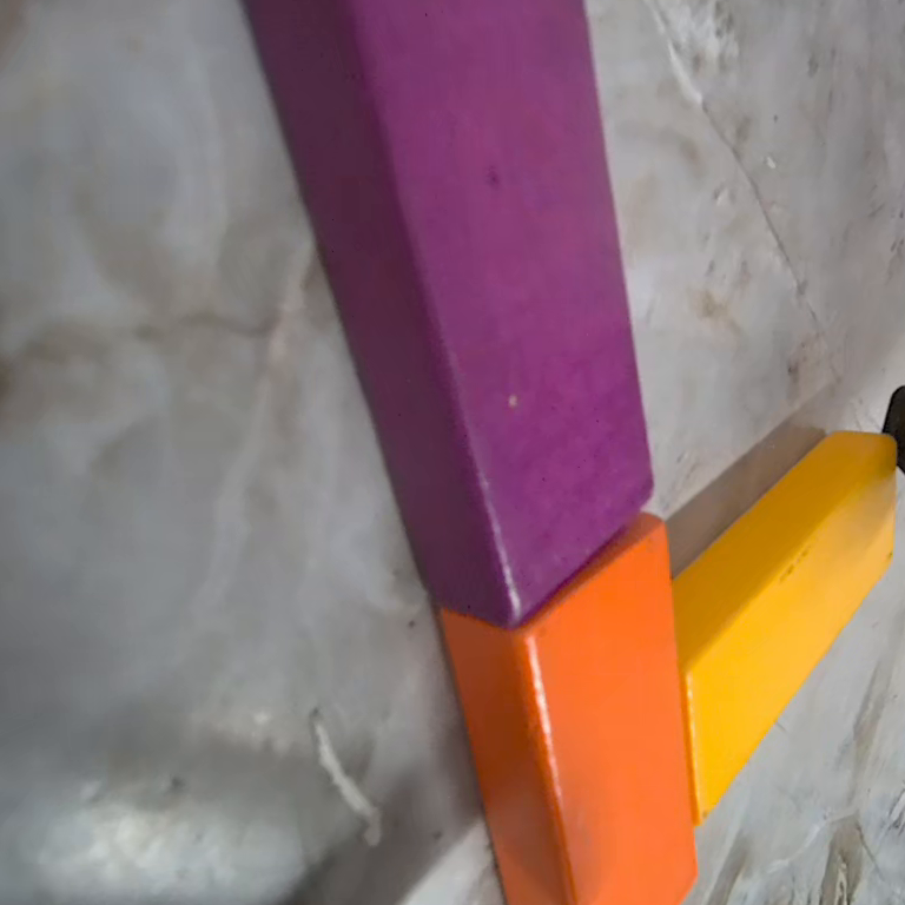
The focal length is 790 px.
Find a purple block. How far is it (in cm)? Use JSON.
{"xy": [415, 11], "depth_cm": 6.2}
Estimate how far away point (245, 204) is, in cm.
6.8
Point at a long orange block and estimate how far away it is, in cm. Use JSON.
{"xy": [565, 684], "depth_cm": 9.0}
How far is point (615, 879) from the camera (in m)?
0.107
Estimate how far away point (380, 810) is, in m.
0.091
